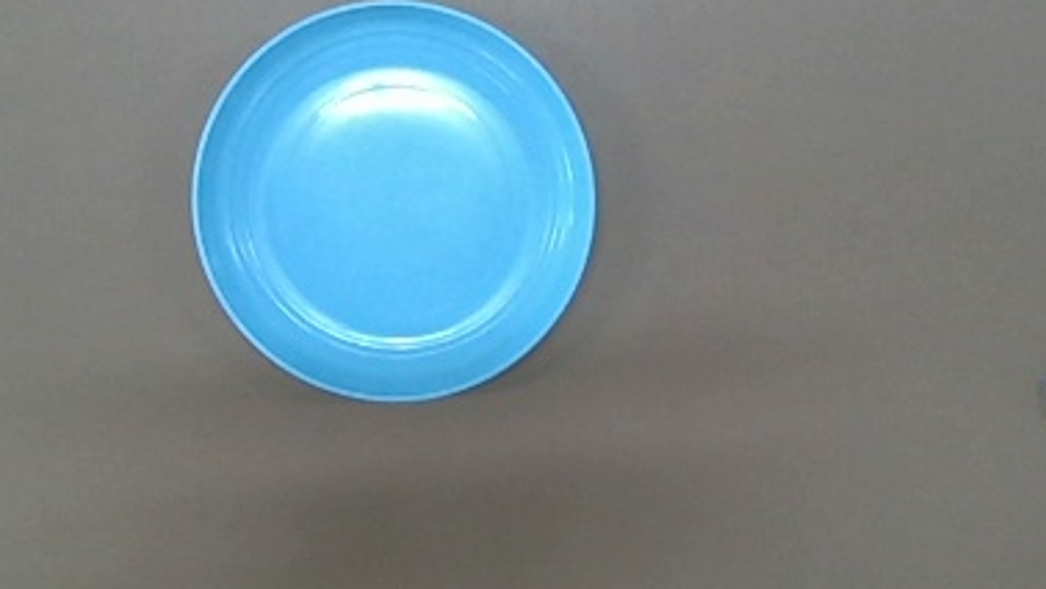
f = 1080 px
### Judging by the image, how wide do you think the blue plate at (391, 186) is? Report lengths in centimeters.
19.6 centimetres

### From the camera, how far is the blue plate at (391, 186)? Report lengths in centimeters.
54.5 centimetres

